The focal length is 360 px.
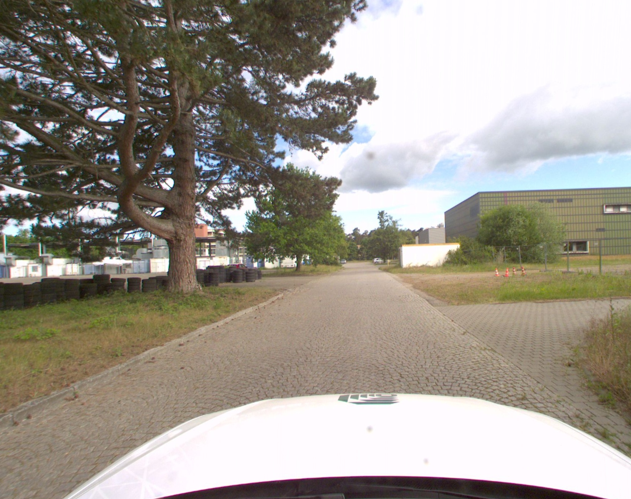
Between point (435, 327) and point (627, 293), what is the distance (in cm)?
767

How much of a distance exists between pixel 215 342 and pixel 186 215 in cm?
772

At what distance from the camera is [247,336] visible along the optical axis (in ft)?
25.2

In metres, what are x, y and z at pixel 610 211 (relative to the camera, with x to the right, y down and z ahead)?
(42.40, -5.50, 46.70)

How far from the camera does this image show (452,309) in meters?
9.76

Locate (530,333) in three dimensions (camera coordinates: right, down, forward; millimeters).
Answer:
(4076, 1576, 6306)

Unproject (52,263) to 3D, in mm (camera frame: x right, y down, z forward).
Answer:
(-53366, 2945, 82455)

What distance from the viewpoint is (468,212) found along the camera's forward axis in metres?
55.6

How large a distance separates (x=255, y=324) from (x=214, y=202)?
10.7 meters

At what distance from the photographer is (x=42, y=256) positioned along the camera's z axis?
81672 millimetres

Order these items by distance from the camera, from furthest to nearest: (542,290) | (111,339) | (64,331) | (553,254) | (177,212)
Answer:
(553,254) > (177,212) > (542,290) > (64,331) > (111,339)

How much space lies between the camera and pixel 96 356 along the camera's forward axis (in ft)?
20.1

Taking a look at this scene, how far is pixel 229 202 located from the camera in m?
21.4

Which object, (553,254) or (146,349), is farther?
(553,254)

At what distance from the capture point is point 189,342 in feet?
25.3

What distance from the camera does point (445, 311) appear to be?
960 centimetres

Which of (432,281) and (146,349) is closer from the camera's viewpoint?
(146,349)

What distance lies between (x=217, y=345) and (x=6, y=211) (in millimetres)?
11279

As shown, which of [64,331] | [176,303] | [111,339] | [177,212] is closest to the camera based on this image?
[111,339]

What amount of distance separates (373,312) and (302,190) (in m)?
8.37

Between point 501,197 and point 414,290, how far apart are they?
1608 inches

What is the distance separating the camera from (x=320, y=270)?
4463 cm
